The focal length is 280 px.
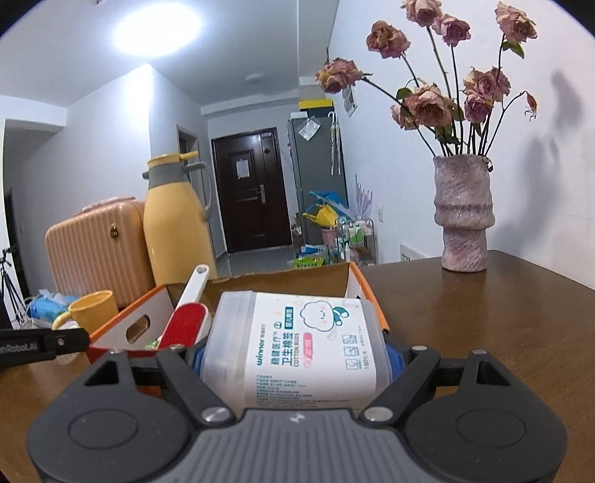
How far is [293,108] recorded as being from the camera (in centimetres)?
422.3

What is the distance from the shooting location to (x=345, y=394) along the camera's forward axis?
0.321ft

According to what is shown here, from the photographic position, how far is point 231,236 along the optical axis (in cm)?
482.6

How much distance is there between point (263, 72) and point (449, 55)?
11.128 ft

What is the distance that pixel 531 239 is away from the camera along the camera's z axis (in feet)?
1.608

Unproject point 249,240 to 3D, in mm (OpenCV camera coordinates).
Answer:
(-873, -500, 4845)

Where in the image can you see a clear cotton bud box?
[298, 349]

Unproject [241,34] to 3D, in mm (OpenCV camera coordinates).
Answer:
(-597, -2449, 2070)

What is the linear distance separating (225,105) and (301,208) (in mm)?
2610

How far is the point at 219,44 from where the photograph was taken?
2.181m

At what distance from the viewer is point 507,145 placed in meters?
0.503

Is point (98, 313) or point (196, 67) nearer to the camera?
point (98, 313)

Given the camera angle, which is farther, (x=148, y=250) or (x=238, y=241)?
(x=238, y=241)

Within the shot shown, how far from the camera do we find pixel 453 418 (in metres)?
0.049

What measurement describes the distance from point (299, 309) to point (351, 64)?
1.381 ft

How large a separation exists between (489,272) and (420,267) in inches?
6.40

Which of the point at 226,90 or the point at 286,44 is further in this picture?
the point at 226,90

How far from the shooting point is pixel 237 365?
9.9cm
